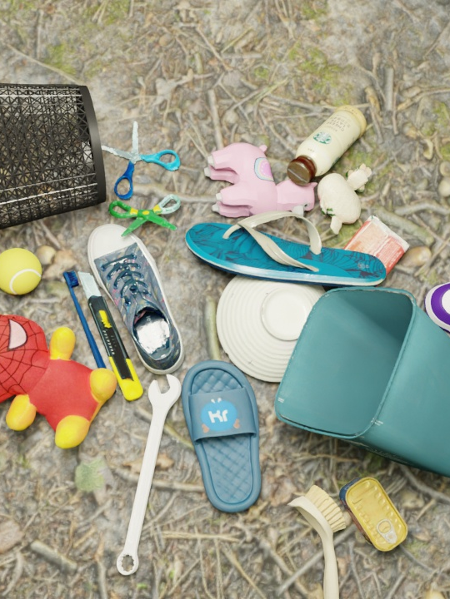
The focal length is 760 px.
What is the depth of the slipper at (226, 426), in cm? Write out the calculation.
Opposite edges: (207, 360), (245, 510)
Actual size parallel to the image plane ≈ 21.5 cm
Size in pixels = √((245 − 207)² + (510 − 360)²) = 155 px
Distance from the camera = focal length × actual size / size in pixels = 760 × 21.5 / 155 = 105.4 cm
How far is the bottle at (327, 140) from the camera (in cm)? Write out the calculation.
Opposite edges: (360, 110), (291, 180)
Actual size parallel to the image plane ≈ 14.7 cm
Size in pixels = √((360 − 291)² + (180 − 110)²) = 98 px
Distance from the camera = focal length × actual size / size in pixels = 760 × 14.7 / 98 = 114.0 cm
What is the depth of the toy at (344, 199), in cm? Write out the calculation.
Opposite edges: (335, 172), (335, 234)
Actual size parallel to the image plane ≈ 9.3 cm
Size in pixels = 234 − 172 = 62 px
Distance from the camera = focal length × actual size / size in pixels = 760 × 9.3 / 62 = 114.0 cm
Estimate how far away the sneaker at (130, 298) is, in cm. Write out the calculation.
Opposite edges: (100, 226), (179, 368)
Actual size parallel to the image plane ≈ 22.9 cm
Size in pixels = √((179 − 100)² + (368 − 226)²) = 162 px
Distance from the camera = focal length × actual size / size in pixels = 760 × 22.9 / 162 = 107.4 cm
